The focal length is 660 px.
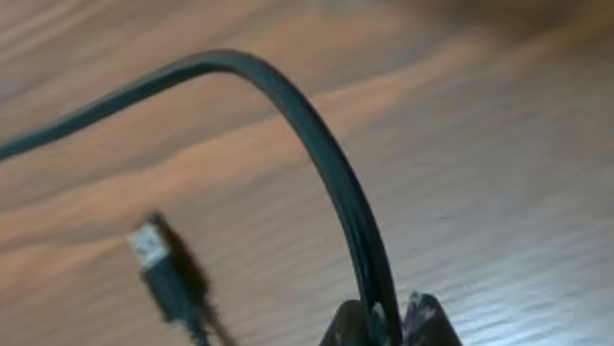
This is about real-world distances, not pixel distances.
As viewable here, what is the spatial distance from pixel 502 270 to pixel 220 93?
0.350 feet

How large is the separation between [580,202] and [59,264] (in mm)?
186

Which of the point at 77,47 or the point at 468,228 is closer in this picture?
the point at 468,228

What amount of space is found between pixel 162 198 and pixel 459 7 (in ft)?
0.394

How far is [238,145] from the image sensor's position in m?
0.220

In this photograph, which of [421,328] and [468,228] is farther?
[468,228]

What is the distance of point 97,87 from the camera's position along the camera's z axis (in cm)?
23.8

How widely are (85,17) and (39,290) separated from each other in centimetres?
10.4

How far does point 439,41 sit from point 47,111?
0.146 m

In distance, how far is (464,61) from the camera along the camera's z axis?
189 millimetres

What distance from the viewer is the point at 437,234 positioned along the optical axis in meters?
0.198

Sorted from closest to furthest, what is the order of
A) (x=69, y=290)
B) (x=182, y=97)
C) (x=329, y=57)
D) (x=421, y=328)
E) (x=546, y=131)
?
(x=421, y=328) → (x=546, y=131) → (x=329, y=57) → (x=182, y=97) → (x=69, y=290)

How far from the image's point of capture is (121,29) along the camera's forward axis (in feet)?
0.760

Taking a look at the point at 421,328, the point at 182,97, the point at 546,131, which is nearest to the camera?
the point at 421,328

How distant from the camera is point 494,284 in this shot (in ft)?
0.636

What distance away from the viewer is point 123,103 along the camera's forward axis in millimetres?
235

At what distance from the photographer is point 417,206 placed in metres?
0.200

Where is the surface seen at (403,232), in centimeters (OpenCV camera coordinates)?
(3.0, 1.8, 20.2)

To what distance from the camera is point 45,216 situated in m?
0.254

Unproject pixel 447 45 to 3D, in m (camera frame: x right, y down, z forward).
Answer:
(0.042, -0.038, 0.190)

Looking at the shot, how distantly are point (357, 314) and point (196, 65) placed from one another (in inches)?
5.95

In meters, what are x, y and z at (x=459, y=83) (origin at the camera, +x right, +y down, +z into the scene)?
(0.046, -0.027, 0.190)

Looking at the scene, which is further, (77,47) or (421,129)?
(77,47)
